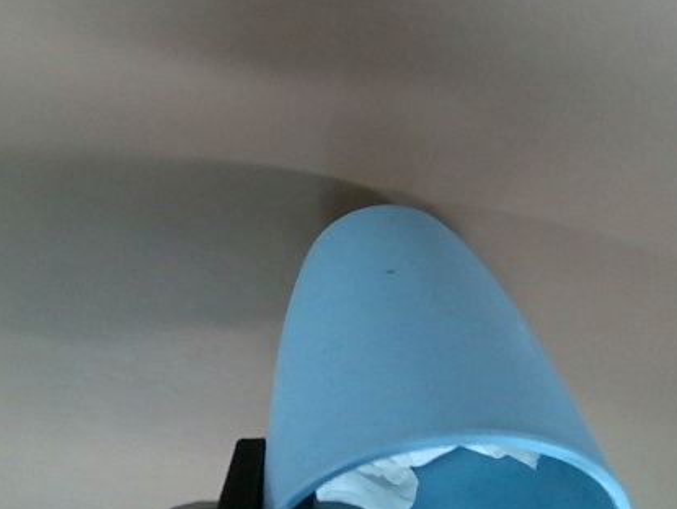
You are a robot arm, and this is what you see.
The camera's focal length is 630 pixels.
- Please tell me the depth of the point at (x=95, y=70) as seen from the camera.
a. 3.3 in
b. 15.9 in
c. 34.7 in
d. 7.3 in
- d
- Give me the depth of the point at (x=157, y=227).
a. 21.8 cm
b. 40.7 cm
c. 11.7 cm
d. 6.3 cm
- a
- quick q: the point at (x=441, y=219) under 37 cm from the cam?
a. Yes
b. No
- a
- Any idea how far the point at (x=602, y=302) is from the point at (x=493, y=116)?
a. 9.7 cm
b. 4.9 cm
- a
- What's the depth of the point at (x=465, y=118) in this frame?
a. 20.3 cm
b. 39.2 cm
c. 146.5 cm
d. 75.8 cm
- a
